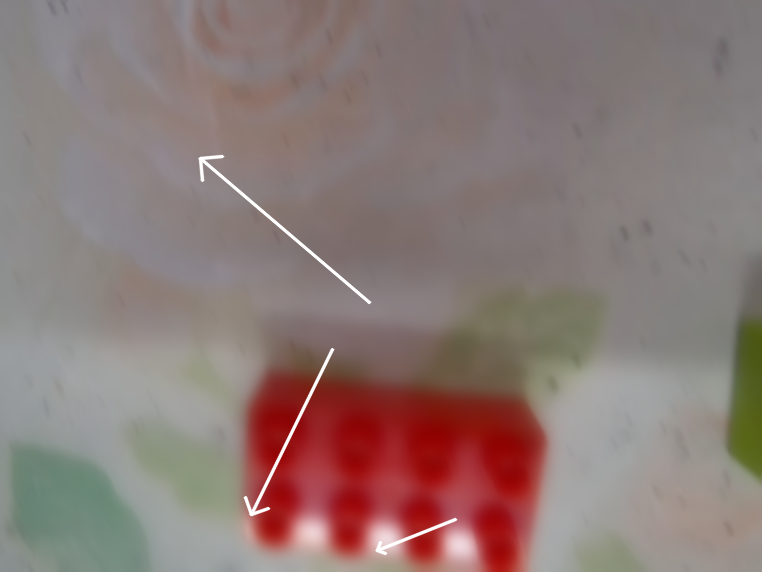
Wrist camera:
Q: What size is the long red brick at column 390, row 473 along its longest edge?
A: 2.5 in
